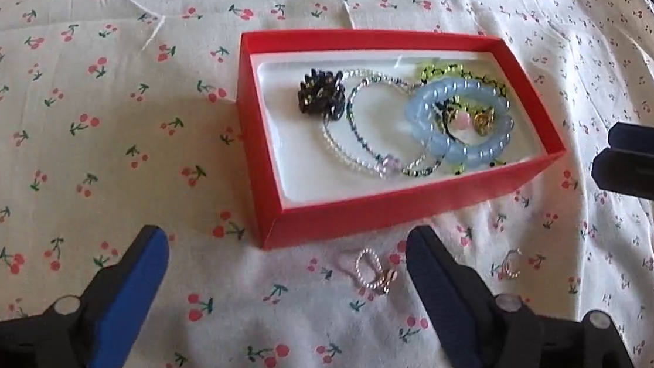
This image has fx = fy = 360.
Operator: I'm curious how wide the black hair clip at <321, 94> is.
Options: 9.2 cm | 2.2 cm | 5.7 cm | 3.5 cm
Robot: 2.2 cm
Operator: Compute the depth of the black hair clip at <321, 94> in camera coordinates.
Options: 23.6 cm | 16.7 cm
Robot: 16.7 cm
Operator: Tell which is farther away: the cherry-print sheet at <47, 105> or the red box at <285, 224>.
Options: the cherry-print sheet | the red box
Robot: the cherry-print sheet
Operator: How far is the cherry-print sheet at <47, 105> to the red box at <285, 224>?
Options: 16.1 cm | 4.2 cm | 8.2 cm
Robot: 16.1 cm
